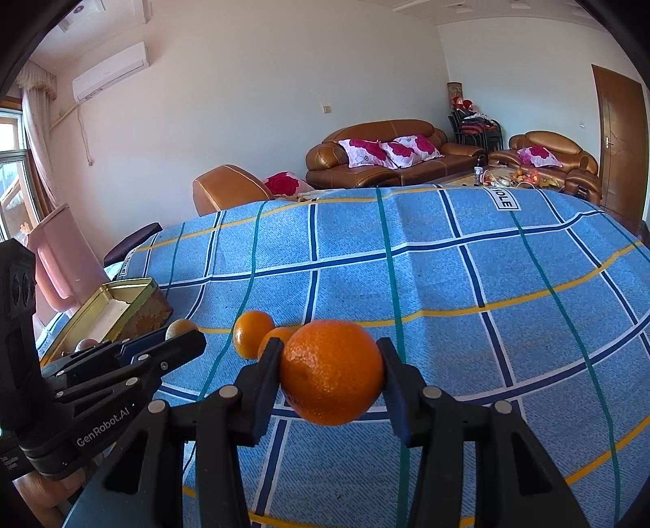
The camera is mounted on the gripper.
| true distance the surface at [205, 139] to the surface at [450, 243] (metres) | 2.483 |
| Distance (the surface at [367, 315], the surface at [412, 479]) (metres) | 0.139 |
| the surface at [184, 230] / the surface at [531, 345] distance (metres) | 0.465 |
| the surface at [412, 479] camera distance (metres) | 0.098 |
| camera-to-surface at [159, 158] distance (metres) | 1.747 |
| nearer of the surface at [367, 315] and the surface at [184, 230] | surface at [367, 315] |
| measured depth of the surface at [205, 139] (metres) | 1.900 |
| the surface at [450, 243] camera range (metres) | 0.231 |
